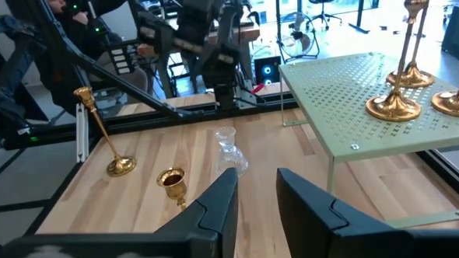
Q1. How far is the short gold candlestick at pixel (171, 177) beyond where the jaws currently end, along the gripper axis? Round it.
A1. The short gold candlestick at pixel (171, 177): 0.16 meters.

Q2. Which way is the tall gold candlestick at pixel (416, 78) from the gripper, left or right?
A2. Pretty sure it's right.

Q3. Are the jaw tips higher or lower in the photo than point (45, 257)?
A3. In the photo, the jaw tips appear higher than point (45, 257).

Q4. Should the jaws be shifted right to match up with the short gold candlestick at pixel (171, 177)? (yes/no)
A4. No.

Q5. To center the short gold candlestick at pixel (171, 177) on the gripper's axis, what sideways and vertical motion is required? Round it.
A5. Move 0.09 meters to the left and 0.09 meters down.

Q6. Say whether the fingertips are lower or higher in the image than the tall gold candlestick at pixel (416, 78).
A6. The fingertips are lower in the image.

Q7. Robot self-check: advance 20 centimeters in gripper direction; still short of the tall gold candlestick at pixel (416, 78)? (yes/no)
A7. Yes.

